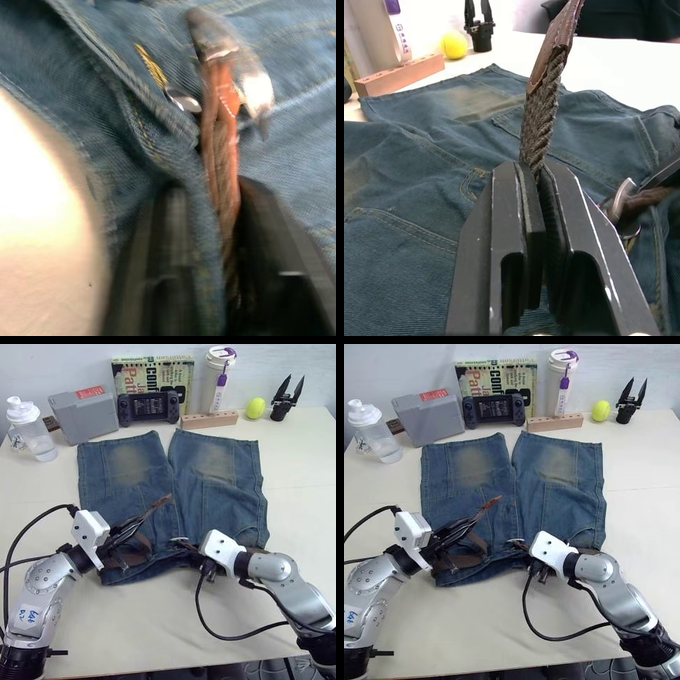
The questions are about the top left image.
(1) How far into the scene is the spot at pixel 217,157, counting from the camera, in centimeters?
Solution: 8.2 cm
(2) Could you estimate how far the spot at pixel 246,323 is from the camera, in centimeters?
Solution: 6.6 cm
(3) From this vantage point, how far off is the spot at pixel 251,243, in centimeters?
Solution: 6.6 cm
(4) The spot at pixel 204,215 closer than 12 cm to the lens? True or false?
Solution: True
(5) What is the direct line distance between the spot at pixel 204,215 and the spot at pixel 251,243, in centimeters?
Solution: 1.5 cm
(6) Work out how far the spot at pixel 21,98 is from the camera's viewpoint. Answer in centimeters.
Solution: 10.9 cm
